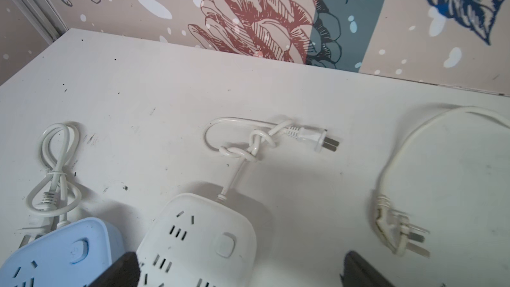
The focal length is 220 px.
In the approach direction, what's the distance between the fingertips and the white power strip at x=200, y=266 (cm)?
5.4
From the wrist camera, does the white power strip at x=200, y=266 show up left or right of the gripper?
left
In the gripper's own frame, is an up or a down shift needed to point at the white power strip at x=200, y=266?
down
